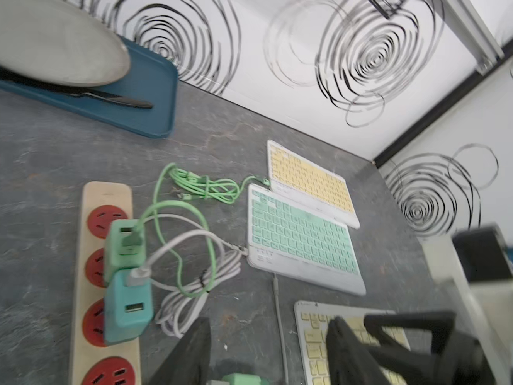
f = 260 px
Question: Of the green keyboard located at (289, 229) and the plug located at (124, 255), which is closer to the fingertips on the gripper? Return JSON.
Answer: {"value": "plug"}

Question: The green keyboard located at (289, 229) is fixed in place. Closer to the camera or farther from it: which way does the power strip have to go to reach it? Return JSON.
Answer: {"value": "farther"}

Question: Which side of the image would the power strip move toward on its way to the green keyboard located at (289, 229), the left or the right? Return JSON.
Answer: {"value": "right"}

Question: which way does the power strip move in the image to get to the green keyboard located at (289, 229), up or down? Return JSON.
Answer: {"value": "up"}

